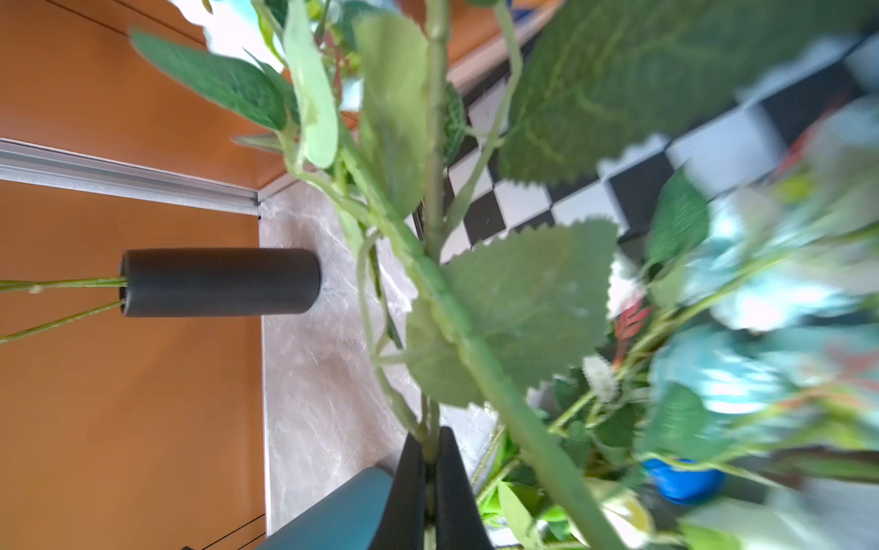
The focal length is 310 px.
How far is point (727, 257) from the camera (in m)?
0.147
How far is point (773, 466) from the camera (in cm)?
14.4
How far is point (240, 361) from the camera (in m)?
0.647
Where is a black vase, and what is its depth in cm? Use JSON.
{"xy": [181, 281], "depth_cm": 34.6}
